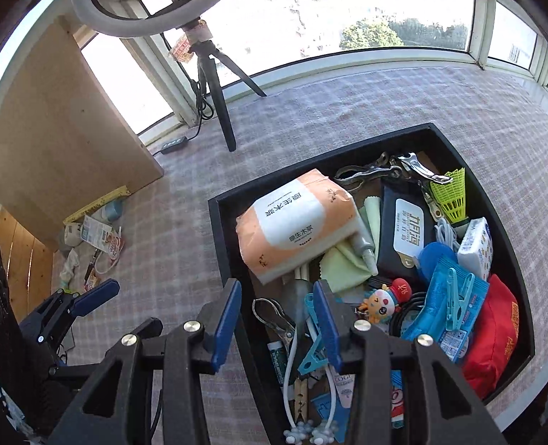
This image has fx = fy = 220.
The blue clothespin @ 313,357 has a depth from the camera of 16 cm.
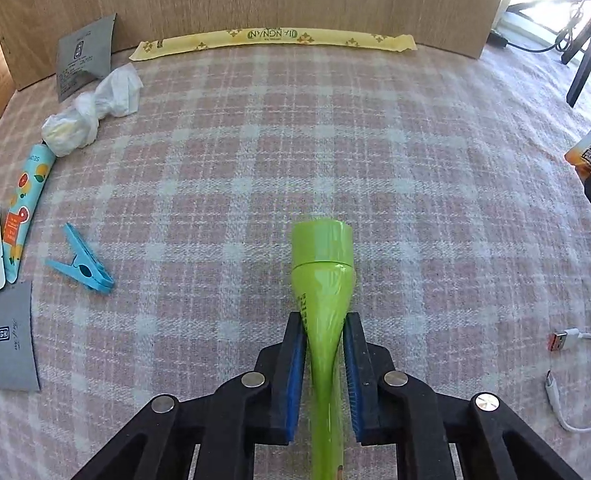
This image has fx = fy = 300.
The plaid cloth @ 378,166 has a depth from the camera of 17 cm.
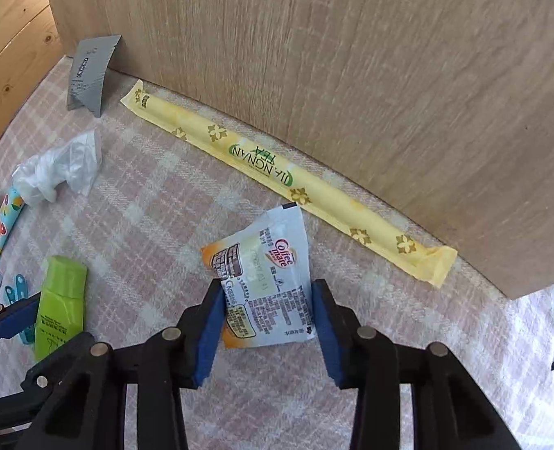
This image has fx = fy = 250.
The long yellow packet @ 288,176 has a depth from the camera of 13 cm.
